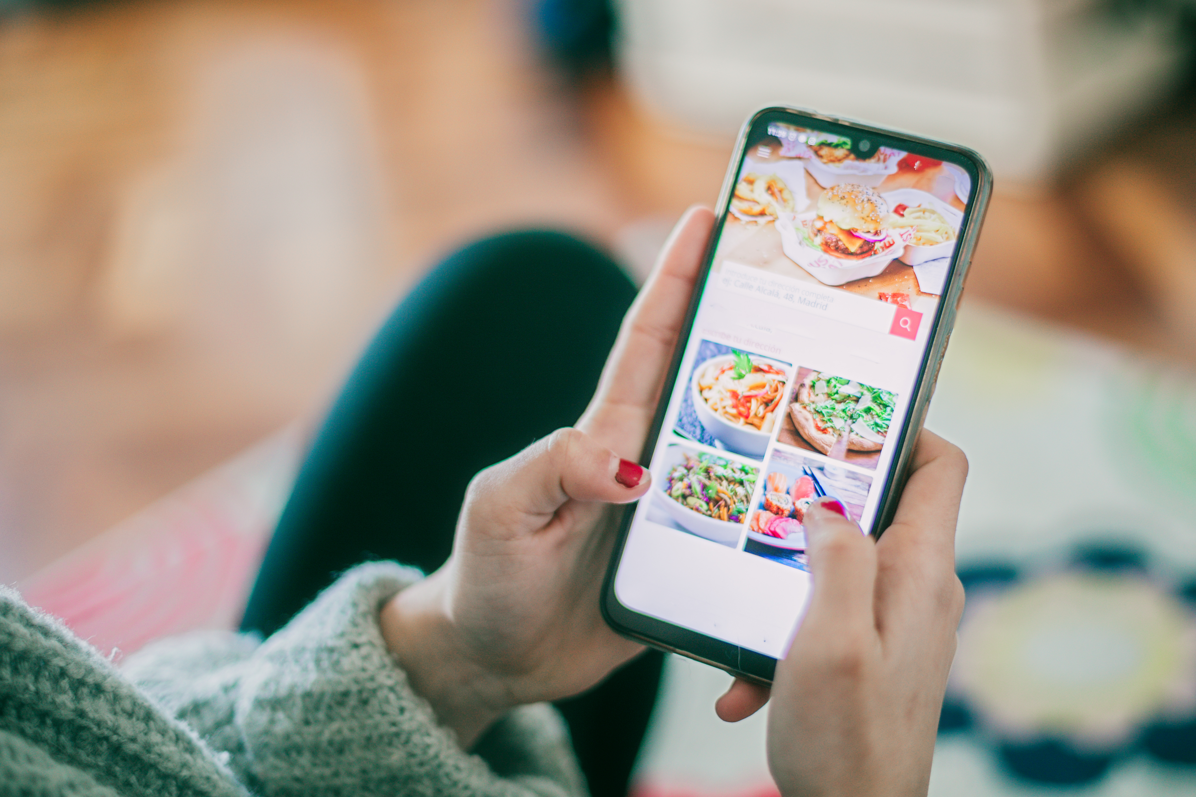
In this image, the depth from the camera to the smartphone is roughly 31.1 centimeters.
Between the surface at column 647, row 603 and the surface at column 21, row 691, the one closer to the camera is the surface at column 21, row 691.
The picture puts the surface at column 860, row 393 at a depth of 30.5 centimeters.
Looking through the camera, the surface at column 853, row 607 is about 24.6 centimeters away.
